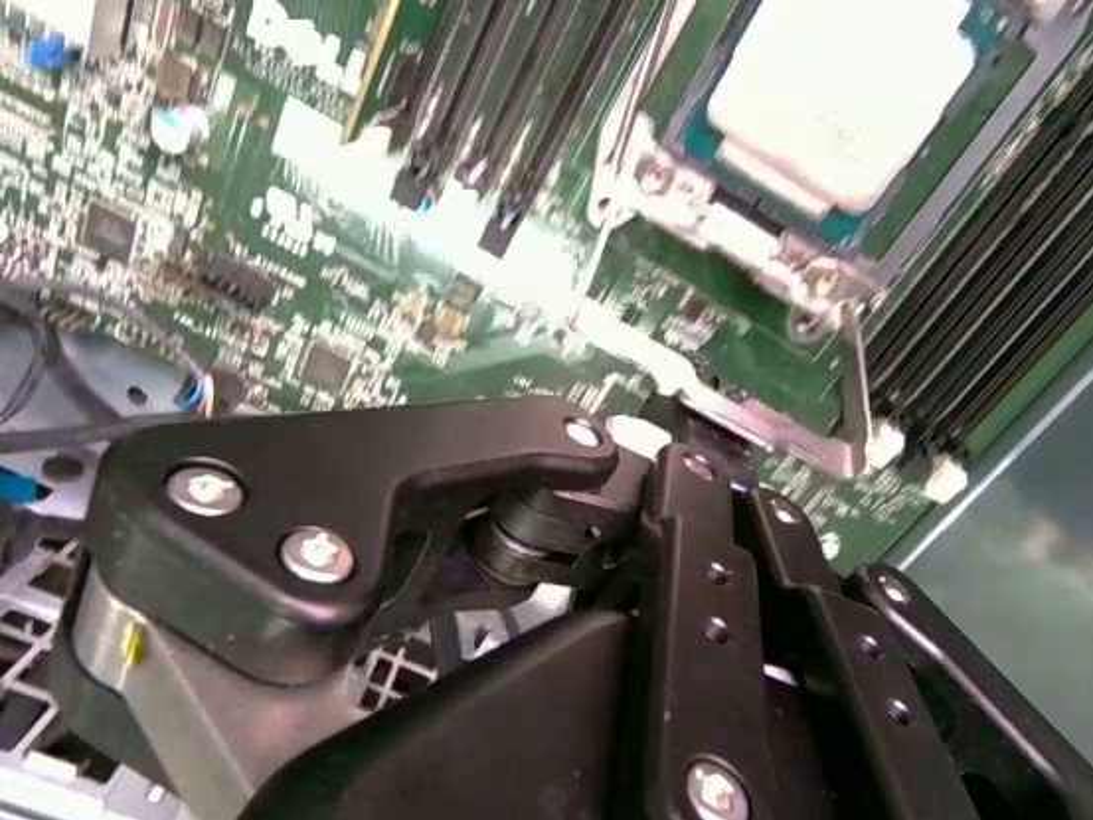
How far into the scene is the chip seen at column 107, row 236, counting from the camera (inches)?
roughly 7.4 in
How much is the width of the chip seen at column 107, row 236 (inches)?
roughly 0.5 in
